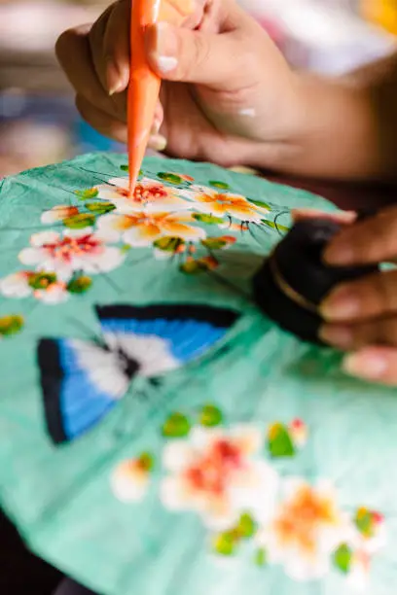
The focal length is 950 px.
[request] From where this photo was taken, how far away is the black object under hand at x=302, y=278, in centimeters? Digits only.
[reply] 41.5
